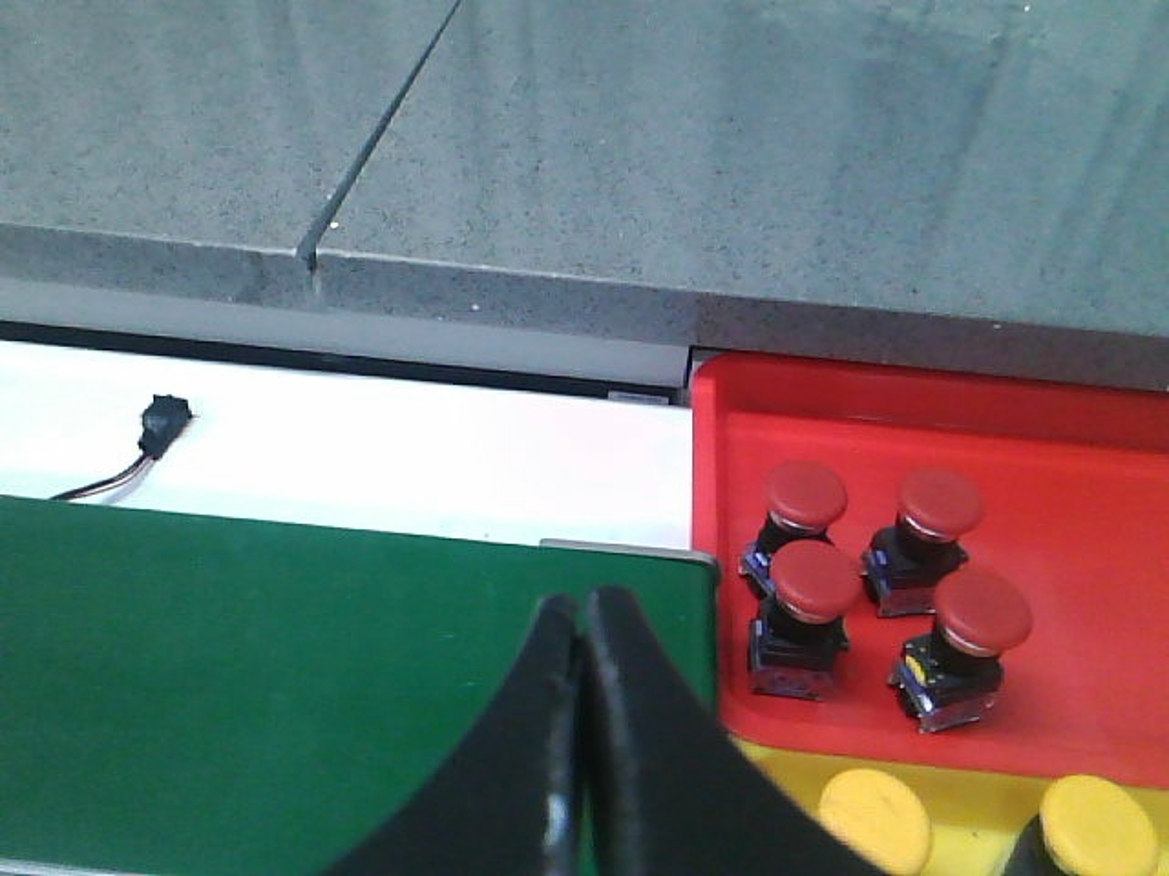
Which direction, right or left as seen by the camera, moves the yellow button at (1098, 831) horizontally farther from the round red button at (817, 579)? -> right
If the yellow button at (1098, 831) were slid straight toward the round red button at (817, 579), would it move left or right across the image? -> left
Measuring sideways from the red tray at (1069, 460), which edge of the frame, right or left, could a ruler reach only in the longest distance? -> left
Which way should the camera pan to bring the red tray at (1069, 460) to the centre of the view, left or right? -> right
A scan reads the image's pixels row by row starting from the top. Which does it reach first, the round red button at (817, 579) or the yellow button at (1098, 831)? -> the round red button
